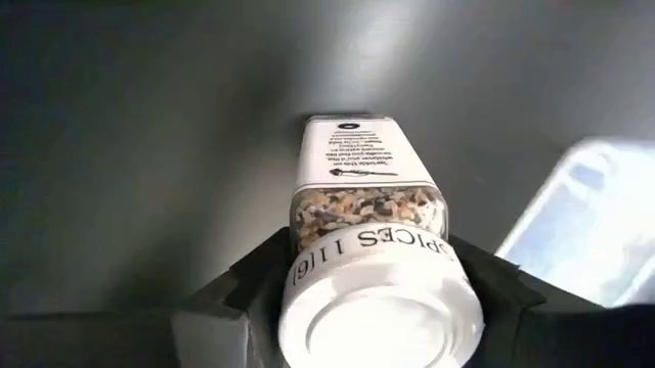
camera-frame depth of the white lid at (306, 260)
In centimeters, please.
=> I'd estimate 7.3 centimeters.
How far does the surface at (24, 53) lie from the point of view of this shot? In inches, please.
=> The camera is 5.6 inches from the surface at (24, 53).
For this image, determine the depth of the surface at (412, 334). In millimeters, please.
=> Estimated at 70 millimeters.
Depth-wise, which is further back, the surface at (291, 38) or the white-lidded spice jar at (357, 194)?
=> I think the surface at (291, 38).
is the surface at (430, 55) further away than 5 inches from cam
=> Yes
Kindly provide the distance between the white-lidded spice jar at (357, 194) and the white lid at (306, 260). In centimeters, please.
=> About 2.1 centimeters, straight-line.
